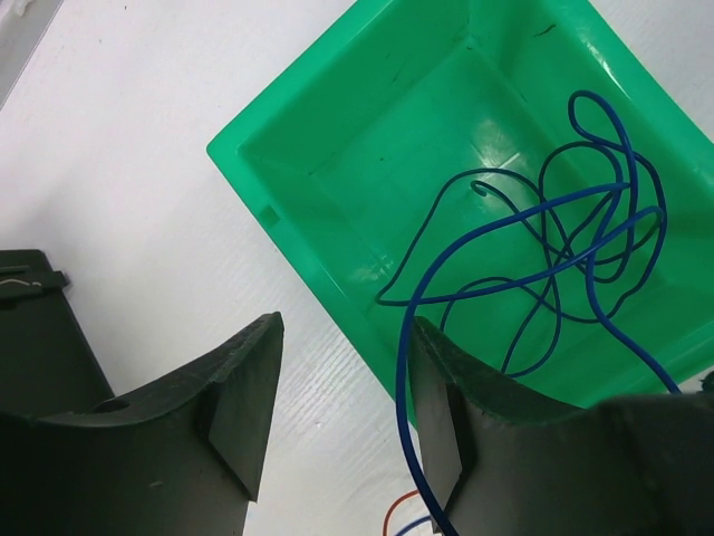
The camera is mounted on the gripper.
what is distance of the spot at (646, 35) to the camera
18.4 centimeters.
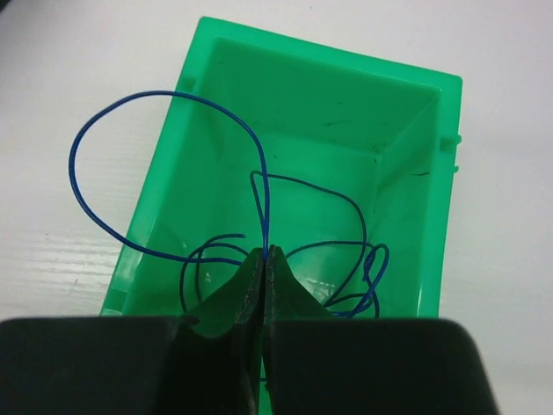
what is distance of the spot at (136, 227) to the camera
13.3 centimeters.
